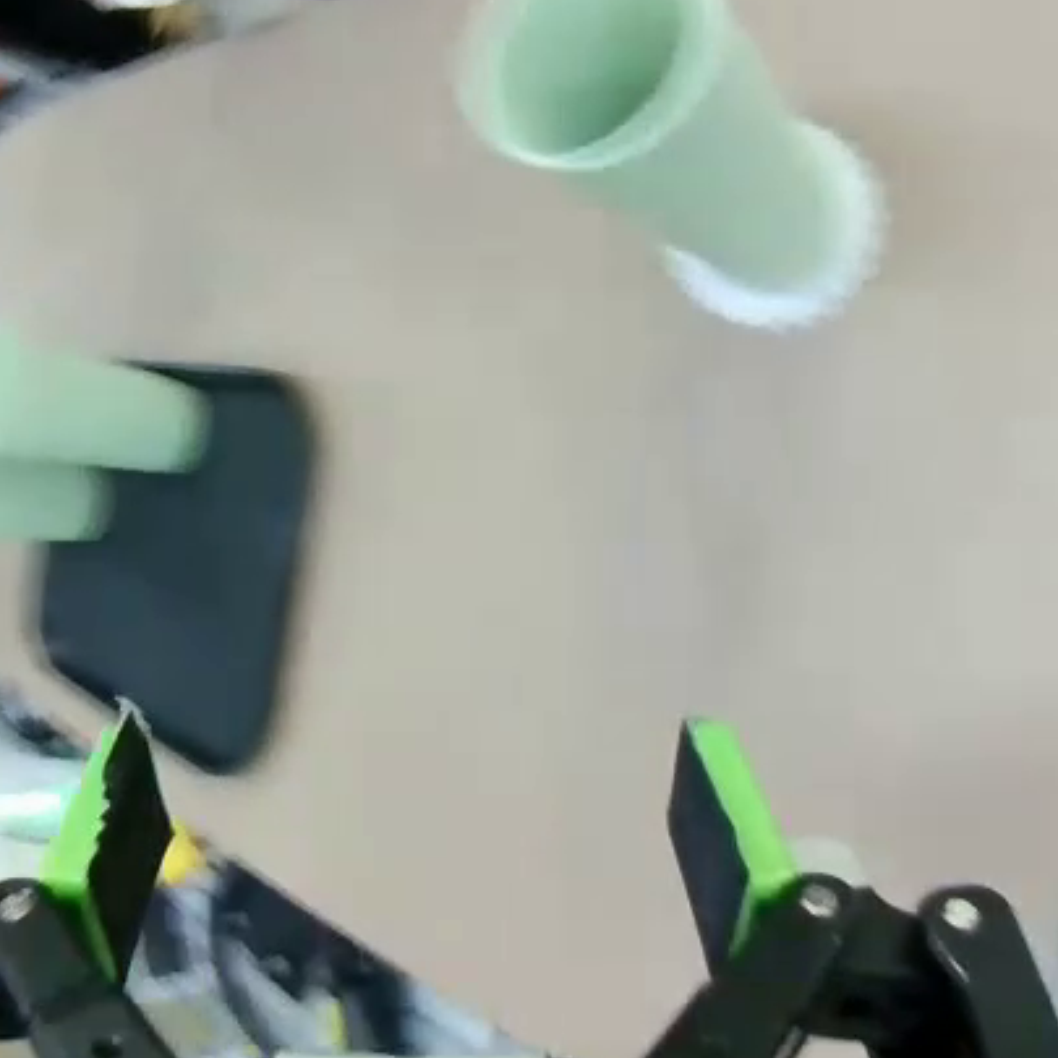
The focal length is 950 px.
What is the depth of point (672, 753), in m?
0.39
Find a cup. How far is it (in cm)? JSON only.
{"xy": [24, 400], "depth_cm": 54.9}
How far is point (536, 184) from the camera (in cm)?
48.4
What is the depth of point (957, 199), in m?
0.33
